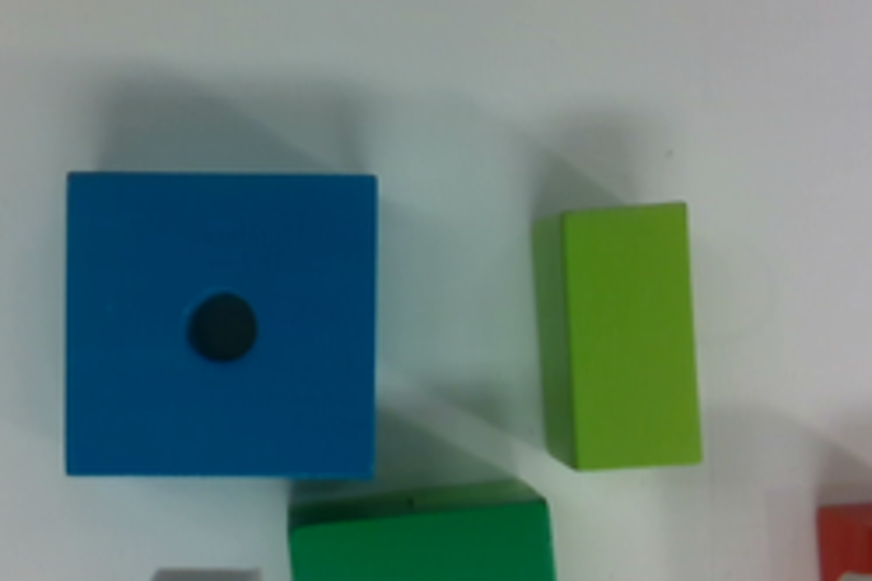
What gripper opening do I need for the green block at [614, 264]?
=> 1.4 inches
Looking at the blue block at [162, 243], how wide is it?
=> 2.7 inches
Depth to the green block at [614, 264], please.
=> 9.6 inches
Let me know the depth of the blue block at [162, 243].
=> 9.5 inches
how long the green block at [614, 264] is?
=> 2.3 inches
